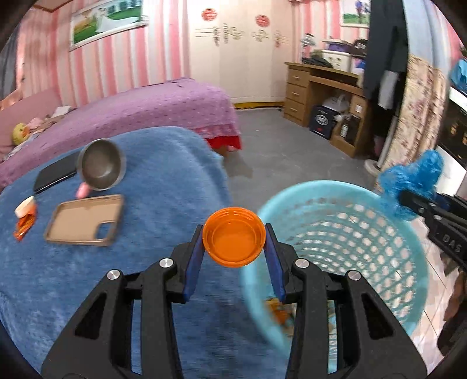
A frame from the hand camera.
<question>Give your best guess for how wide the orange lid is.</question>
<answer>1.5in</answer>
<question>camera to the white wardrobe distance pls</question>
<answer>71.3in</answer>
